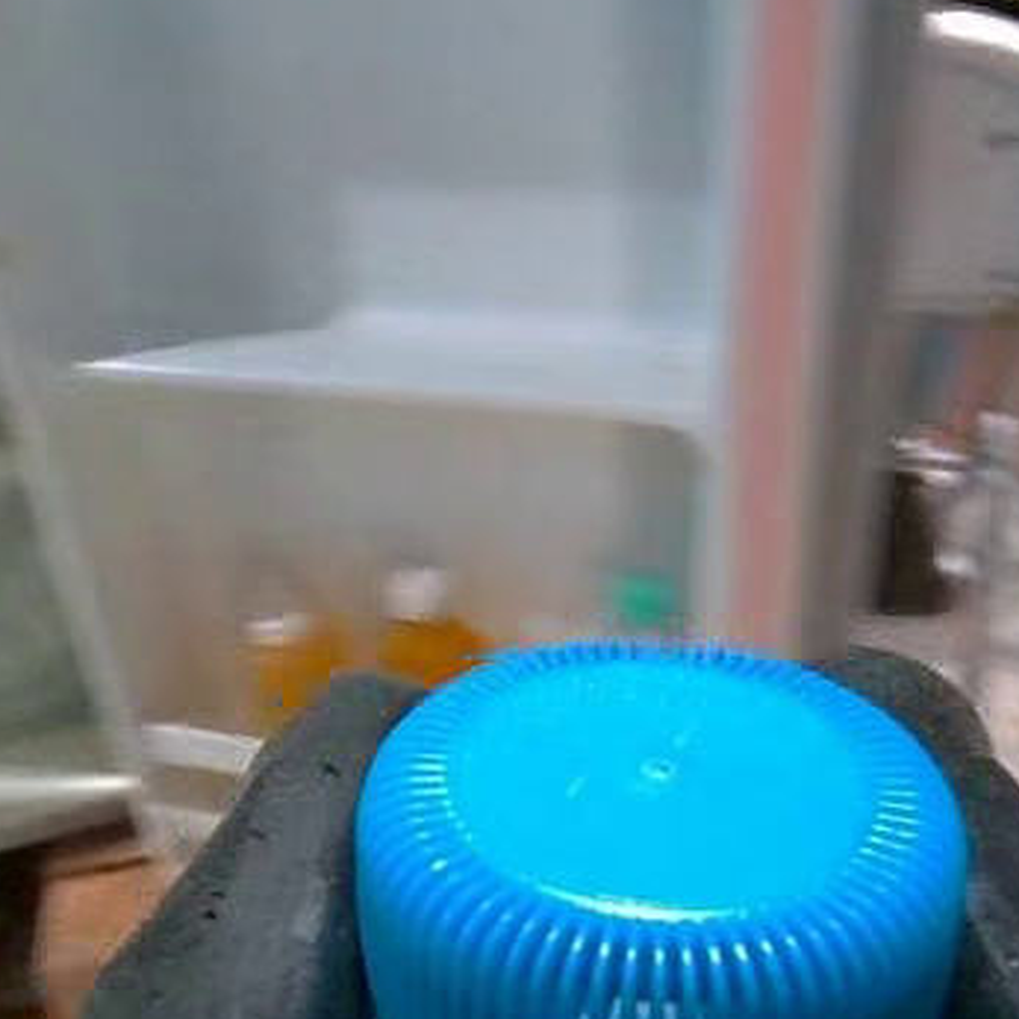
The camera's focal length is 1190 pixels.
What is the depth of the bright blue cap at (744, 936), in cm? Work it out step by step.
Physical span: about 3.1 cm
Edge pixels: (363, 936), (955, 936)
Apparent span = 955 - 363 = 592 px
Depth = focal length * physical span / apparent span = 1190 * 3.1 / 592 = 6.2 cm
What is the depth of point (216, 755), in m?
0.680
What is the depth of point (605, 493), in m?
0.573
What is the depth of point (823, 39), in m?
0.392
